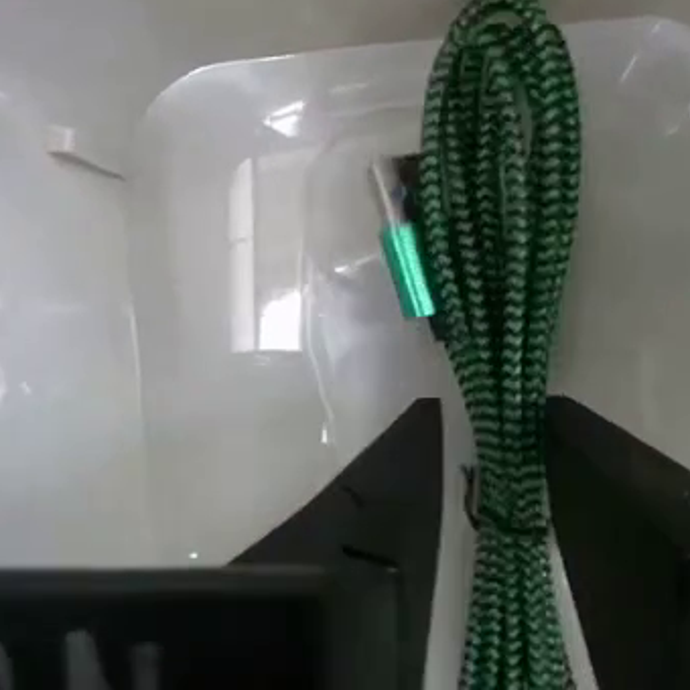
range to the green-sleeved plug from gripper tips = 3.6 centimeters
